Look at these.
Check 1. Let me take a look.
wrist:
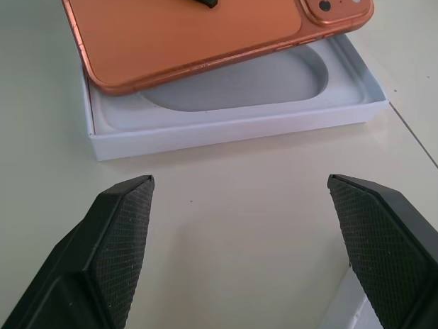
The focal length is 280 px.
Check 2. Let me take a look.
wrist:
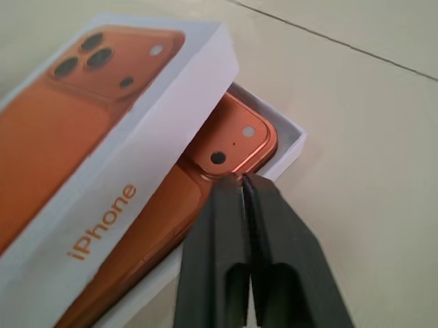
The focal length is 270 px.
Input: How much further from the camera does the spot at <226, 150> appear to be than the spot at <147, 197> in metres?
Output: Close to 0.028 m.
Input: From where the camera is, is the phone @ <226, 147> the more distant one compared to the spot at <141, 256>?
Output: Yes
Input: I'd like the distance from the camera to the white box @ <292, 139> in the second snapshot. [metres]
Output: I'd estimate 0.131 m.
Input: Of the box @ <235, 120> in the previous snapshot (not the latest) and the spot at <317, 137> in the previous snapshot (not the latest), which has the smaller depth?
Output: The box @ <235, 120> in the previous snapshot (not the latest) sits closer.
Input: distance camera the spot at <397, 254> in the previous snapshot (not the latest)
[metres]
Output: It's about 0.065 m away.
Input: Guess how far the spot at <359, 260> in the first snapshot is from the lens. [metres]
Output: That's 0.081 m.
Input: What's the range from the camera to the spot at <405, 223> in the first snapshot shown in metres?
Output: Approximately 0.064 m.
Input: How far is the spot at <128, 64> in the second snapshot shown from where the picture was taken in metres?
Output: 0.119 m or so.
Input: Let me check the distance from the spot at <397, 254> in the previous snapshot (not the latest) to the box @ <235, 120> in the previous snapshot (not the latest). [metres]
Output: Just about 0.104 m.
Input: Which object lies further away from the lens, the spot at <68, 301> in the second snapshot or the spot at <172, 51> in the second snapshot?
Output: Probably the spot at <172, 51> in the second snapshot.
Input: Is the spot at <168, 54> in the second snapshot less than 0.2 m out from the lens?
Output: Yes
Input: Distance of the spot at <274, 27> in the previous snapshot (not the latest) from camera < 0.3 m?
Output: Yes
